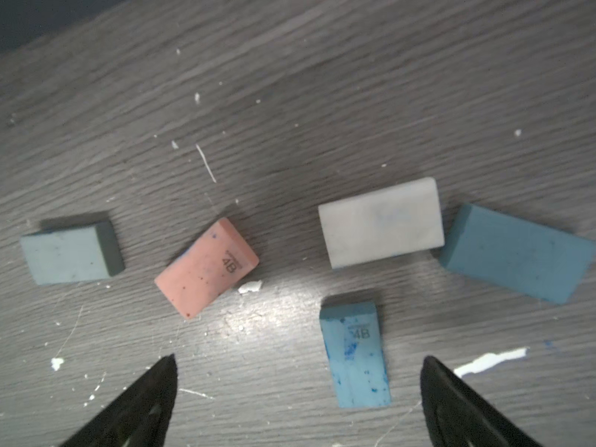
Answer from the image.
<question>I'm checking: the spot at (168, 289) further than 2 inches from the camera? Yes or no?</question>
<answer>Yes.</answer>
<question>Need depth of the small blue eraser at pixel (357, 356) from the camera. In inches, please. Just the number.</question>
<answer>4.3</answer>
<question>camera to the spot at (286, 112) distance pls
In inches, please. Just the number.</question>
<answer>4.0</answer>
